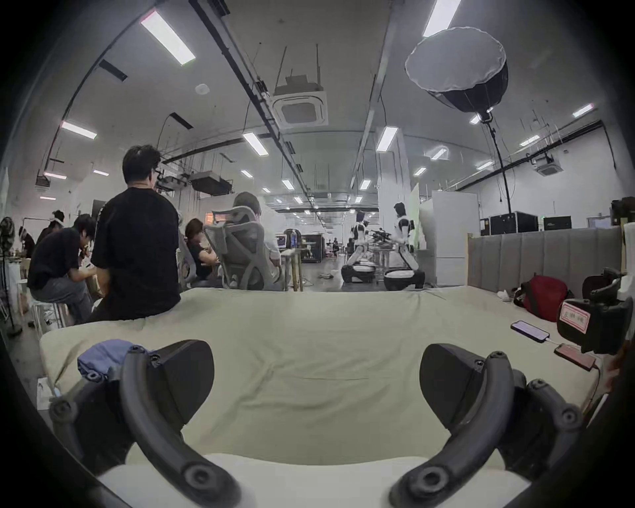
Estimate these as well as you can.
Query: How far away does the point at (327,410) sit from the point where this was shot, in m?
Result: Close to 0.243 meters.
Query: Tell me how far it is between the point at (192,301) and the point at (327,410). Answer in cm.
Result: About 90.6 centimeters, straight-line.
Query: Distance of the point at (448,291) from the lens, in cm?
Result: Somewhere near 97.7 centimeters.
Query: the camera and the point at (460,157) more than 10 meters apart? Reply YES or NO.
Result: NO.
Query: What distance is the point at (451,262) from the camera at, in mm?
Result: Around 2778 millimeters.
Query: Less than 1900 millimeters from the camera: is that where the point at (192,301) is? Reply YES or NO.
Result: YES.
